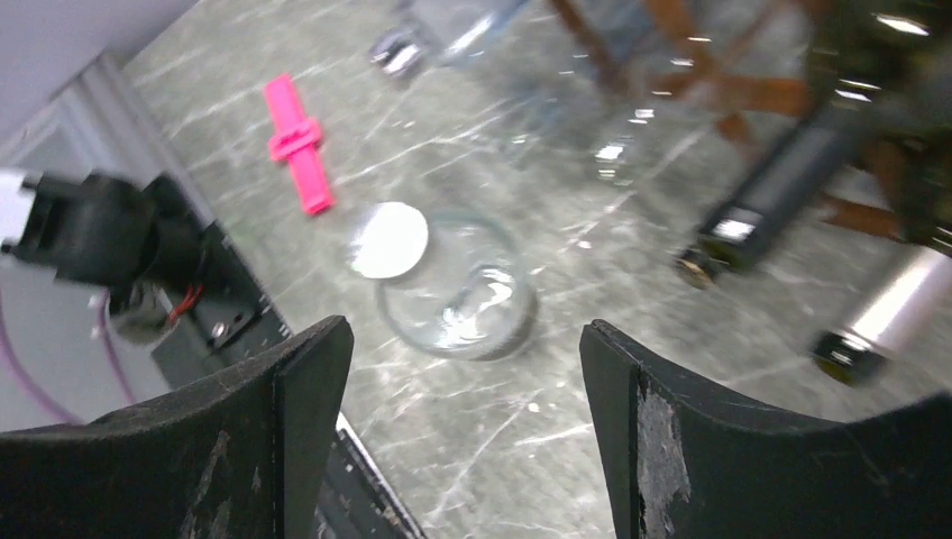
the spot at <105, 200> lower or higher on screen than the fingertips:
Higher.
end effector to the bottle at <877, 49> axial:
93 mm.
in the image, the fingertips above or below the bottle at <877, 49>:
Below.
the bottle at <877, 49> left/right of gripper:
Right.
